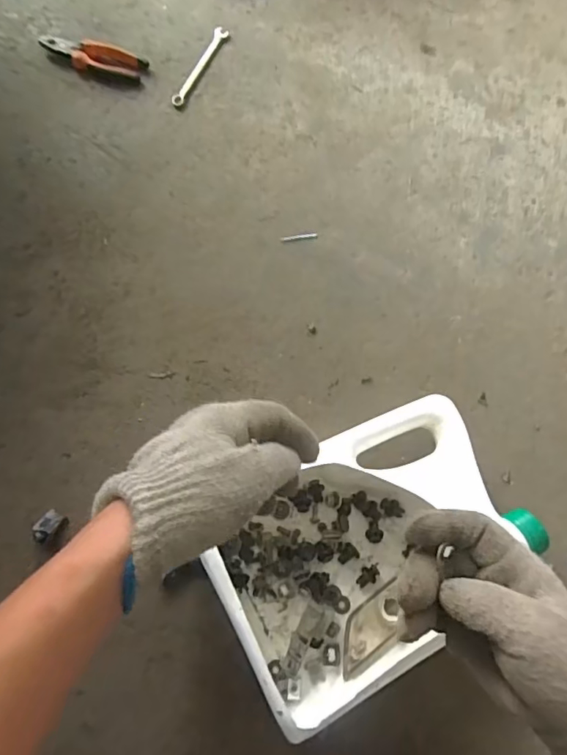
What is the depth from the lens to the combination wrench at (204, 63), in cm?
76.4
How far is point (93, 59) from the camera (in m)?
0.75
